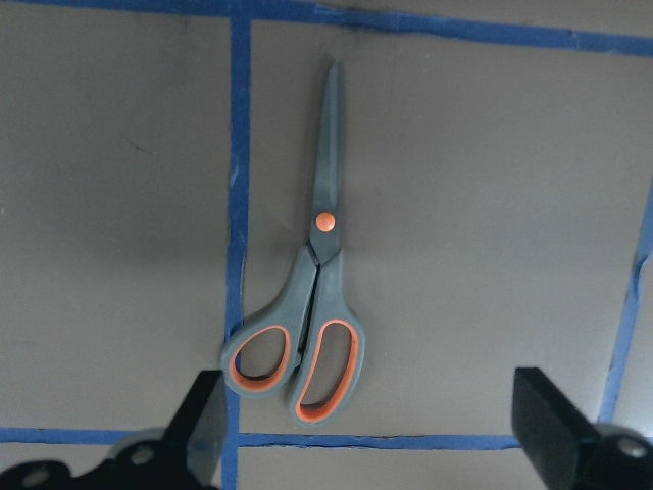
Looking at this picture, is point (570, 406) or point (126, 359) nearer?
point (570, 406)

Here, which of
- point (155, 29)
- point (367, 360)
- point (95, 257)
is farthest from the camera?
point (367, 360)

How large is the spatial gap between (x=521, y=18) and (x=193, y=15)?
16.0cm

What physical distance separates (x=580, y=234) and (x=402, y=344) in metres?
0.116

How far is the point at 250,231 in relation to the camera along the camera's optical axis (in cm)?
25.1

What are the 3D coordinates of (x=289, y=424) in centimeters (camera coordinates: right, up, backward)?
(-2.4, -10.3, -27.0)

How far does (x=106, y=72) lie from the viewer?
0.228 m

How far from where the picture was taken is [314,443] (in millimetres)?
275

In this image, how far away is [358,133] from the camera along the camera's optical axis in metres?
0.245

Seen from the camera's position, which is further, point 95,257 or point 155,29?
point 95,257

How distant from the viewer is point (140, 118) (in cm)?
23.5

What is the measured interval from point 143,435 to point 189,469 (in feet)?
0.554

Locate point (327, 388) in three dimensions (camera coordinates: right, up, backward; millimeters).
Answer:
(-2, -82, -269)

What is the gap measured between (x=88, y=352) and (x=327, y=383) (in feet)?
0.428

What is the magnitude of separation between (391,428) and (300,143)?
0.559 feet

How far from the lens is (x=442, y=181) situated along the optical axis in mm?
254

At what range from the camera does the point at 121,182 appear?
240 millimetres

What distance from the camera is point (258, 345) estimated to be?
0.259 m

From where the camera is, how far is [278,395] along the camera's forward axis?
26.6 cm

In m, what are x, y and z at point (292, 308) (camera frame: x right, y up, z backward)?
(-0.021, -0.034, -0.251)

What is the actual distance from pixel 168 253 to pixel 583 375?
0.812 feet

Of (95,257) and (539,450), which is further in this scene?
(95,257)

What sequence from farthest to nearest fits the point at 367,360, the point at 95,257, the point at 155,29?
the point at 367,360, the point at 95,257, the point at 155,29
